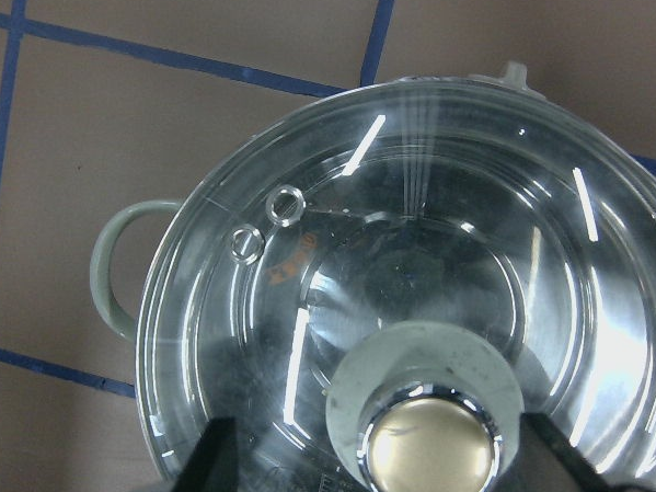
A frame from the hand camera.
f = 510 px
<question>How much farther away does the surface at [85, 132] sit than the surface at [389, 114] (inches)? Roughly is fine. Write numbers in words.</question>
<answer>six inches</answer>
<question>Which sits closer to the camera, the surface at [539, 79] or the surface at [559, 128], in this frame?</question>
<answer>the surface at [559, 128]</answer>
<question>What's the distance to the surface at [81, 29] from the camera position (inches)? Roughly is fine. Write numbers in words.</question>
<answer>fourteen inches</answer>
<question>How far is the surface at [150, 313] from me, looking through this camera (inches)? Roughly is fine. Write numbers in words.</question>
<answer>eight inches</answer>
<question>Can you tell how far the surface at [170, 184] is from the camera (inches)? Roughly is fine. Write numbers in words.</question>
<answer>fourteen inches</answer>
